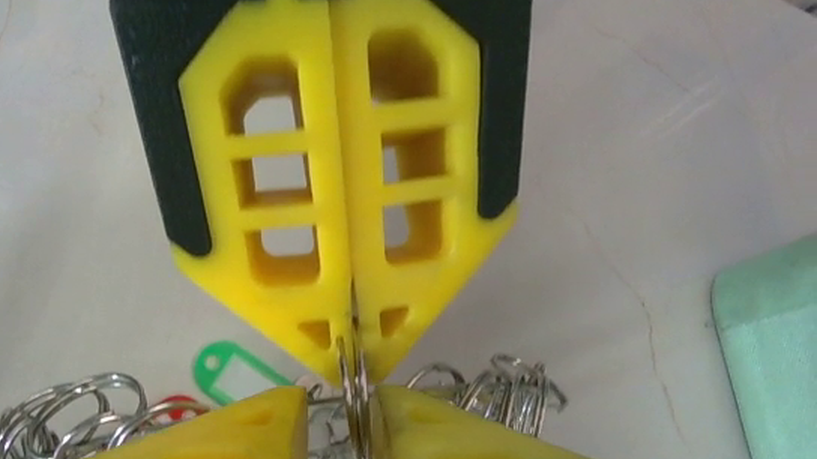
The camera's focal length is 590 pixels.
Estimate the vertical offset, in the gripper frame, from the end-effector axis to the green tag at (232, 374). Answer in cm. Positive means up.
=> -9.1
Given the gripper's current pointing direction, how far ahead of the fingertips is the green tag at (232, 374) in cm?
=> 10.7
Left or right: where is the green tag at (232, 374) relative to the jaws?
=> left
